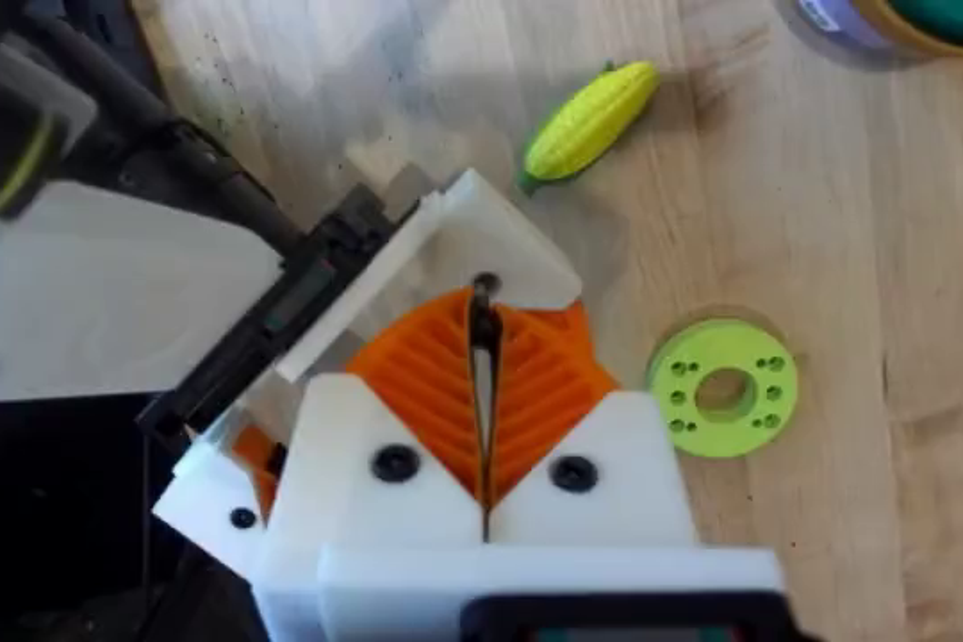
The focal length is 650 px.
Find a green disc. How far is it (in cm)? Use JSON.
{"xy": [723, 348], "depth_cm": 38.9}
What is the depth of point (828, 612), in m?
0.465
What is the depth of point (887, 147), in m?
0.370
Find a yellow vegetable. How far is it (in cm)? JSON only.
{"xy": [585, 127], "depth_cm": 34.4}
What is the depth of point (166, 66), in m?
0.372
